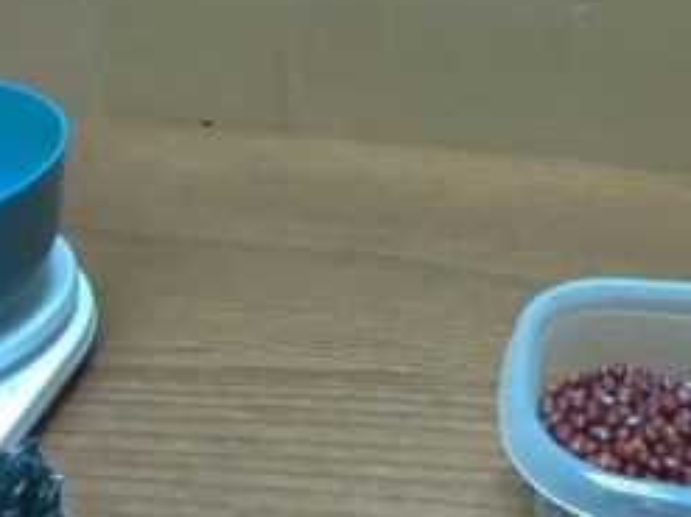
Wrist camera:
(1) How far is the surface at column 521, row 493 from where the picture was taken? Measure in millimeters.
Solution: Close to 351 mm.
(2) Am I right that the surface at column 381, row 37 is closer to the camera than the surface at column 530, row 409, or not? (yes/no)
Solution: No
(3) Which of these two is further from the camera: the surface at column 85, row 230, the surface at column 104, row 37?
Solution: the surface at column 104, row 37
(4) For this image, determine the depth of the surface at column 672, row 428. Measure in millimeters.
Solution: 317 mm from the camera.
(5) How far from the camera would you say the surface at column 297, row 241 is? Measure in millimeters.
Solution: Maybe 520 mm.
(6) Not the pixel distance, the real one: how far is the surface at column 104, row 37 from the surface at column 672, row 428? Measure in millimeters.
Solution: Straight line: 487 mm.
